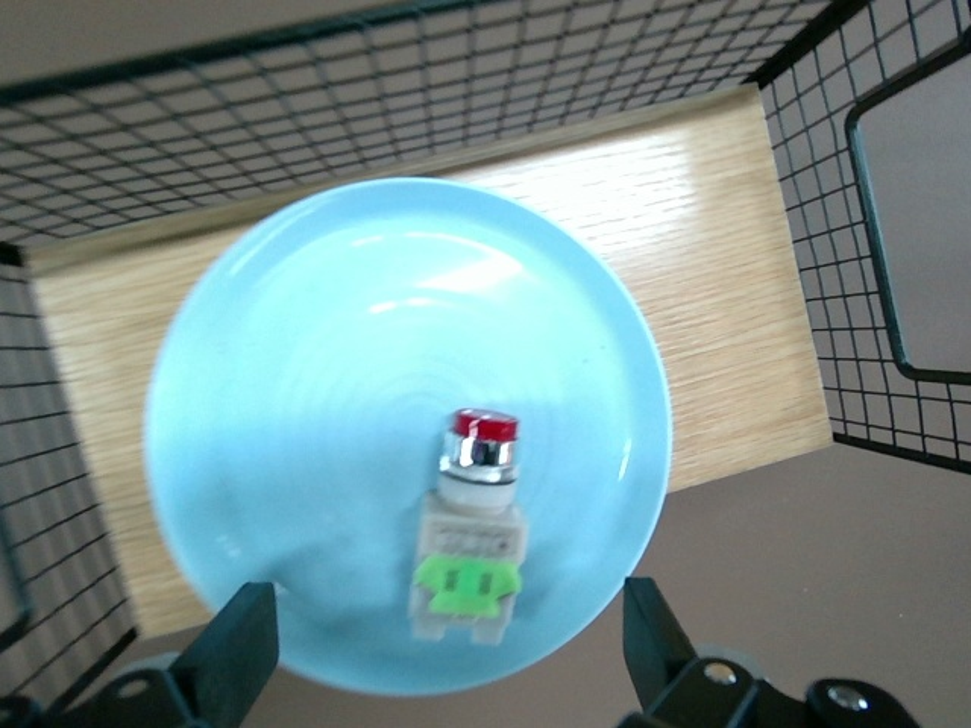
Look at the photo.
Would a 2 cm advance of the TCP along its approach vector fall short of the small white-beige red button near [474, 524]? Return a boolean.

true

